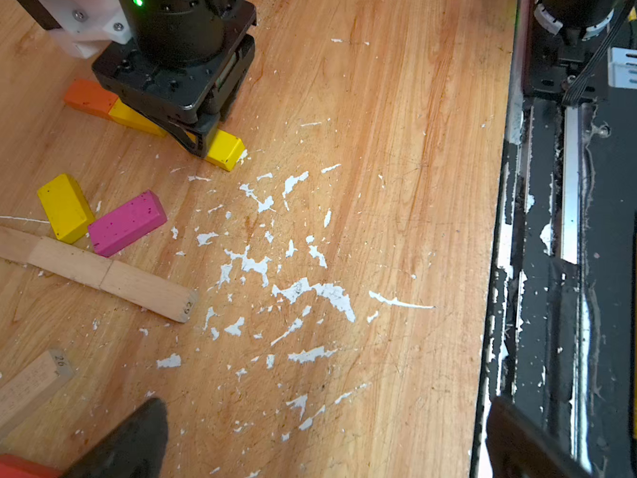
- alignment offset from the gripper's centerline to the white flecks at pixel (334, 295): right: 0.007 m, down: 0.072 m
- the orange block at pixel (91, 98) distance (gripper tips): 0.385 m
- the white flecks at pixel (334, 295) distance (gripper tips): 0.165 m
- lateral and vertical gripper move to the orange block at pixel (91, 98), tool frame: left: 0.243 m, up: 0.053 m
